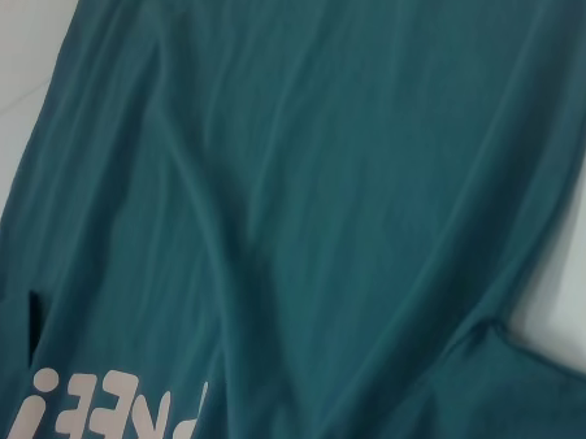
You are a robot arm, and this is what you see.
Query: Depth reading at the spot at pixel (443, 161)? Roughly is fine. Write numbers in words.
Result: thirty centimetres
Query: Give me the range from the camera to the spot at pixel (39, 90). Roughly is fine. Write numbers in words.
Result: seventy centimetres
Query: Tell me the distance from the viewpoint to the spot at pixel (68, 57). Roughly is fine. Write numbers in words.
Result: sixty-six centimetres
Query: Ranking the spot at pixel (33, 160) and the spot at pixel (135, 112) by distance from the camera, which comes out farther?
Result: the spot at pixel (33, 160)
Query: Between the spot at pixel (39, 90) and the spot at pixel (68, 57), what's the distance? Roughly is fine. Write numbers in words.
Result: six centimetres
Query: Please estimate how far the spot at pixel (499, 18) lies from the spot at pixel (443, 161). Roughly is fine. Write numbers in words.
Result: six centimetres
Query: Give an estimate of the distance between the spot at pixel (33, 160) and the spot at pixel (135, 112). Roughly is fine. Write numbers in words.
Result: fourteen centimetres
